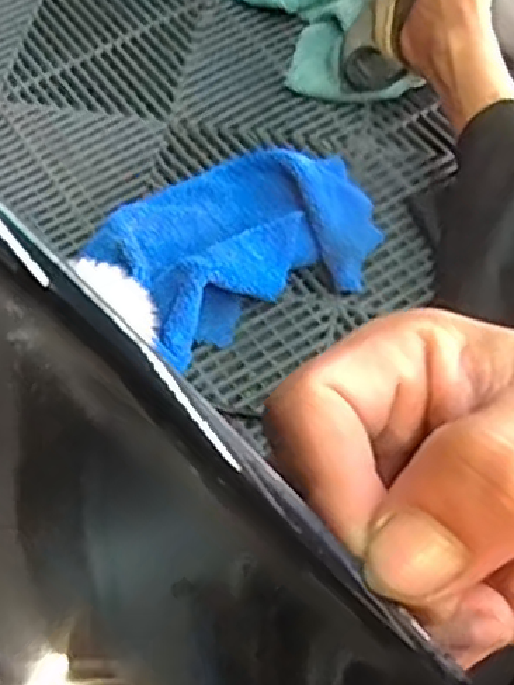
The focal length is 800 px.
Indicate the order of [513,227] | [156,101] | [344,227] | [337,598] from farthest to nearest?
[156,101]
[344,227]
[513,227]
[337,598]

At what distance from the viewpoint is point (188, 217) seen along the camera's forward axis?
749 millimetres

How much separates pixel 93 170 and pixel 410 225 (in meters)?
0.32

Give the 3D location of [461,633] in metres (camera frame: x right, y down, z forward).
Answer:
(0.044, 0.064, 0.177)

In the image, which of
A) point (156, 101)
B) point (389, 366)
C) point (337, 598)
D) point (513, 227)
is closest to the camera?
point (337, 598)

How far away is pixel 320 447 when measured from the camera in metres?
0.17

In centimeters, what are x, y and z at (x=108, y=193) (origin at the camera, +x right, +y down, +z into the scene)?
(-14.9, -14.7, 79.9)

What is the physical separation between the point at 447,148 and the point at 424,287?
0.545 feet

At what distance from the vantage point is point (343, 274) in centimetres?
74.2

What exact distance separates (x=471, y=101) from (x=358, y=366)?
0.64 m

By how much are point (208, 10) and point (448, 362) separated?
0.84 m

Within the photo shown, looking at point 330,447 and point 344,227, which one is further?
point 344,227

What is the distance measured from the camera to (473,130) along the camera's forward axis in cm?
76.2

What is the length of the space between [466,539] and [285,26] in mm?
862

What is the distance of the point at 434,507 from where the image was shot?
15.1 centimetres

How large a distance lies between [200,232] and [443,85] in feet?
0.90

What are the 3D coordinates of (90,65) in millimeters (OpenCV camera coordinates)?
(-185, -303, 892)

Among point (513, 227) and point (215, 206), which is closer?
point (513, 227)

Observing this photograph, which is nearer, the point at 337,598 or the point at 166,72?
the point at 337,598

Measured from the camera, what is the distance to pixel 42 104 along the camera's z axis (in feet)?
2.81

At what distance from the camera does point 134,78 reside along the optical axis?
2.906ft

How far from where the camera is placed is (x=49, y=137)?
2.741ft

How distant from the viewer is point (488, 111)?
75.8cm
